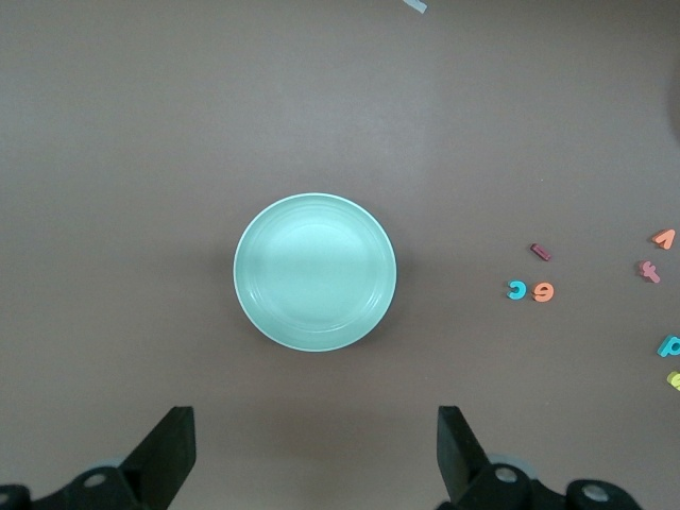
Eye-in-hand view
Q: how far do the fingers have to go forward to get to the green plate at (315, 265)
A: 36.0 cm.
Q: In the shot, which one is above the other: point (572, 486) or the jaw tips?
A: In the shot, the jaw tips are above point (572, 486).
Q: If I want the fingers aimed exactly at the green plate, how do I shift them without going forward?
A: Roughly 2.6 cm to the left and 2.4 cm up.
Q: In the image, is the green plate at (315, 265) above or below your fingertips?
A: The green plate at (315, 265) appears above the fingertips in the image.
